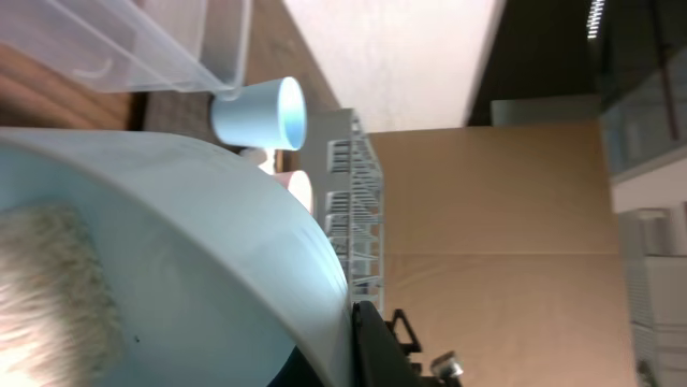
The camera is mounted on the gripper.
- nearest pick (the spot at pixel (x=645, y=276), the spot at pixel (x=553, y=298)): The spot at pixel (x=553, y=298)
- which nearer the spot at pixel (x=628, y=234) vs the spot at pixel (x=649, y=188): The spot at pixel (x=649, y=188)
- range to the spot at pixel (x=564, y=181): 1.04 m
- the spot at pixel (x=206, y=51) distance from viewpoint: 0.24 m
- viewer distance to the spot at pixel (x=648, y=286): 2.69 m
